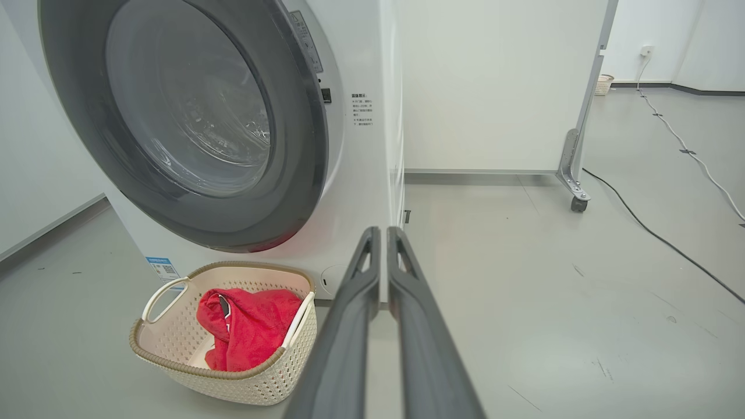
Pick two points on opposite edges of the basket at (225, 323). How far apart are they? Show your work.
Actual span ≈ 23.3 cm
Endpoints: (203, 392), (246, 263)
Span in the image = sqrt((246 - 203)^2 + (392 - 263)^2) = 136 px
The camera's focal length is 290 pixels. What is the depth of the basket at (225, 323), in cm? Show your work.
Depth = focal length * actual span / span in the image = 290 * 23.3 / 136 = 49.7 cm
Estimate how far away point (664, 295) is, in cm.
60.6
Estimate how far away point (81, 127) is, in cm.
42.6
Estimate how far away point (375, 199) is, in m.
0.473
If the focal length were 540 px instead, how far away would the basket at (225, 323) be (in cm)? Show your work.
Depth = focal length * actual span / span in the image = 540 * 23.3 / 136 = 92.5 cm
